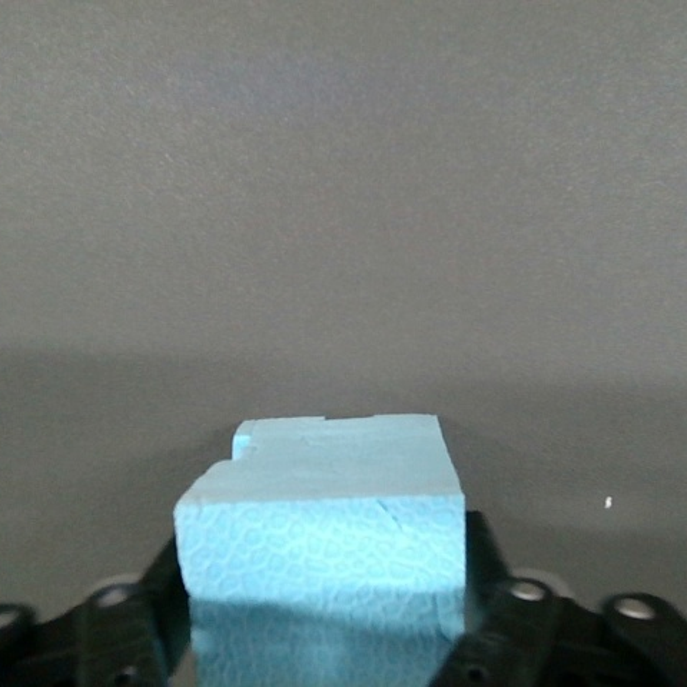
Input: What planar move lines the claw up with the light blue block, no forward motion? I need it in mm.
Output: left by 0 and up by 23
